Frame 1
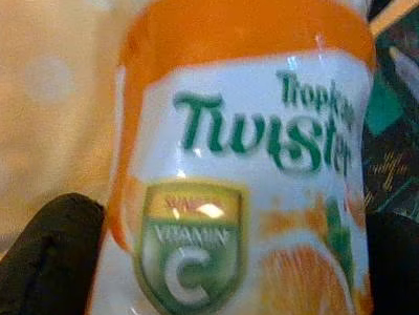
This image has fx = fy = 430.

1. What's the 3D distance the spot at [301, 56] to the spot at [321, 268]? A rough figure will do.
34mm
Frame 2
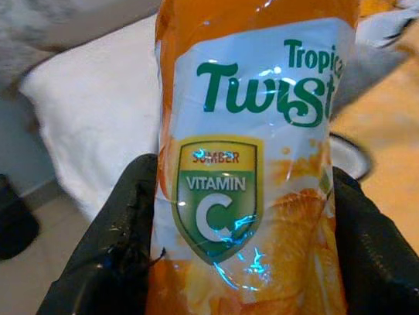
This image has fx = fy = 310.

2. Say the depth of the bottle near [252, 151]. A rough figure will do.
61mm
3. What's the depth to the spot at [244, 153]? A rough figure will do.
61mm
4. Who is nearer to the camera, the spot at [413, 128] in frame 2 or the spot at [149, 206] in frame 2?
the spot at [149, 206] in frame 2
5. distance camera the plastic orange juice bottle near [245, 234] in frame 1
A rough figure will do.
62mm
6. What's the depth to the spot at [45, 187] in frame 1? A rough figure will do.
94mm
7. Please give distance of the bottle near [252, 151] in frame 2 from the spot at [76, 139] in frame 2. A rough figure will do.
594mm
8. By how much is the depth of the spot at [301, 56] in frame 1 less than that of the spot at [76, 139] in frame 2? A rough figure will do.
522mm
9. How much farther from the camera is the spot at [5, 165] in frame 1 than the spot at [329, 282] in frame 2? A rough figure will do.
29mm
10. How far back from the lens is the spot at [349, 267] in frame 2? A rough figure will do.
67mm
